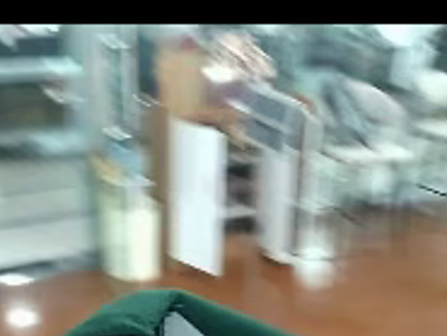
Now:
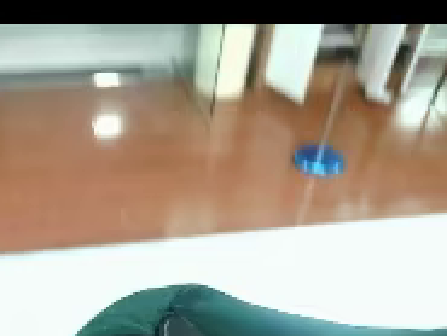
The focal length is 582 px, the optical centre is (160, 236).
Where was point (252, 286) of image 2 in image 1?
out of view
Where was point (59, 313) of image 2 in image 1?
out of view
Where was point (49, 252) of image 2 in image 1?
out of view
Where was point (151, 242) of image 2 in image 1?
out of view
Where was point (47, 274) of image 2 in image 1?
out of view
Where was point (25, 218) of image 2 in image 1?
out of view
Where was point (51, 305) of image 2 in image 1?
out of view
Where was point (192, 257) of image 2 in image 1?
out of view
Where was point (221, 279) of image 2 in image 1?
out of view
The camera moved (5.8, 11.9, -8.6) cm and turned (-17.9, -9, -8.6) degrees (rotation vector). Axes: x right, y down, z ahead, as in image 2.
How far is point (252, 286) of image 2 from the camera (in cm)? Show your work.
Same point in image 1: out of view, so can't triangulate
Depth by eye ≈ 99.8 cm
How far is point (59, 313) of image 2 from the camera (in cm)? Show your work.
Same point in image 1: out of view, so can't triangulate
Depth by eye ≈ 93.0 cm
